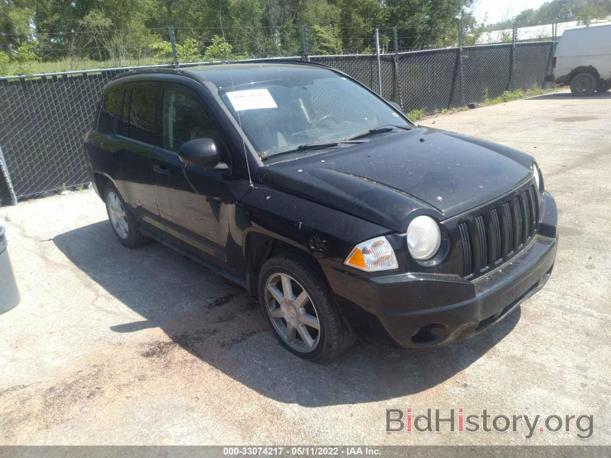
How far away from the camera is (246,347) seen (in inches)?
141

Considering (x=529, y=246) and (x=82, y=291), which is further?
(x=82, y=291)

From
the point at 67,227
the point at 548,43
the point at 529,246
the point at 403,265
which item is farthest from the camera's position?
the point at 548,43

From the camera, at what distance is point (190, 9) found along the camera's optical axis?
43.0m

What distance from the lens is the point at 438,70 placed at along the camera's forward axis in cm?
1383

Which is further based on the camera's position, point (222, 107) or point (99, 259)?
point (99, 259)

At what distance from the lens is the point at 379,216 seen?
2.72 metres

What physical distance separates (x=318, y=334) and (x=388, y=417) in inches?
26.2

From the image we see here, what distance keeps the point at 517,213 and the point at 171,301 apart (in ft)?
9.38

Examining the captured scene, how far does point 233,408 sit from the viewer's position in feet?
9.71

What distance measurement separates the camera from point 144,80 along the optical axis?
4.63 m

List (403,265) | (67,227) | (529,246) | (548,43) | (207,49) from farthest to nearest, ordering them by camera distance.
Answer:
(548,43), (207,49), (67,227), (529,246), (403,265)

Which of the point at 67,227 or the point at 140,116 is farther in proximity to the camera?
the point at 67,227

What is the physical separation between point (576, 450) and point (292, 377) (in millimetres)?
1598

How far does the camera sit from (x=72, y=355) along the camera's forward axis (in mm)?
3662

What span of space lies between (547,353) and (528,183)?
1109mm

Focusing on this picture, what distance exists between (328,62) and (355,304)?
364 inches

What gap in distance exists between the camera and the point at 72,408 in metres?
3.07

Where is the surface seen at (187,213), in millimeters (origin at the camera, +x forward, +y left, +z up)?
(4078, 952, 125)

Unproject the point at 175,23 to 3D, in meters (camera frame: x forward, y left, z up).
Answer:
(42.81, 11.05, 17.49)

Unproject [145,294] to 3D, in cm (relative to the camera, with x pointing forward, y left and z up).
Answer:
(455, 145, -59)

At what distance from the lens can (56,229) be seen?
21.4ft

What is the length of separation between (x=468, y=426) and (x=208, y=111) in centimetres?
268
